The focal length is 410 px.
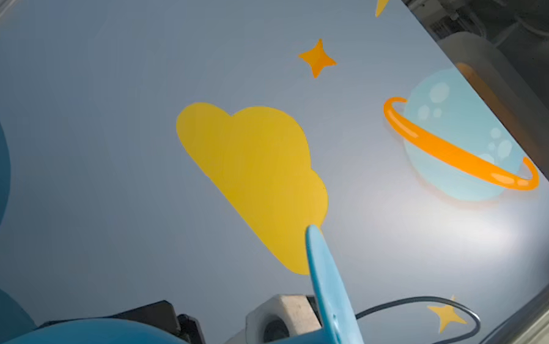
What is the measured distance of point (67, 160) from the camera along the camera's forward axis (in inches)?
26.27

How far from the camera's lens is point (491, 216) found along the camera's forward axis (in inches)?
31.32

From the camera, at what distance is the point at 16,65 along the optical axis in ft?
2.112

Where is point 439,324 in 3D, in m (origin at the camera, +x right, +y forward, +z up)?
(0.293, 0.794, -0.263)

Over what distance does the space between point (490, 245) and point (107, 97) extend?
2.356 ft

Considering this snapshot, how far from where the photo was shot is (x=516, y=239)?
0.806 metres

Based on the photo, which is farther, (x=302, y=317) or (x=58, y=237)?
(x=58, y=237)

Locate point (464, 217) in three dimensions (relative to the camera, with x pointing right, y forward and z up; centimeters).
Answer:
(33.0, 78.8, -7.9)

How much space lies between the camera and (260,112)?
2.349ft

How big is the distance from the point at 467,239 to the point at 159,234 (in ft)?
1.811

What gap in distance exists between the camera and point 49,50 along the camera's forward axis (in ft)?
2.137

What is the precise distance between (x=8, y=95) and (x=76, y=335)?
2.134ft

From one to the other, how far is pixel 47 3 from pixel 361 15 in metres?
0.525

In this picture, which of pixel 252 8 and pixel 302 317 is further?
pixel 252 8

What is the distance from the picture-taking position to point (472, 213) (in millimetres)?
790

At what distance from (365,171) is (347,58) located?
7.25 inches

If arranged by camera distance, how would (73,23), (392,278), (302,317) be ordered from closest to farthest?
(302,317)
(73,23)
(392,278)

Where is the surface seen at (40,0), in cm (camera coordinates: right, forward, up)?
(-39.1, 64.4, 26.2)

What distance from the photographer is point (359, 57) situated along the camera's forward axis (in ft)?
2.423

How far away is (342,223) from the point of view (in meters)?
0.752

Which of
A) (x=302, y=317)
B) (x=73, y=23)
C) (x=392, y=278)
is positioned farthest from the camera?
(x=392, y=278)

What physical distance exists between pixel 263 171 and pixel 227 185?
0.067m

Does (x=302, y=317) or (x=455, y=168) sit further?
(x=455, y=168)
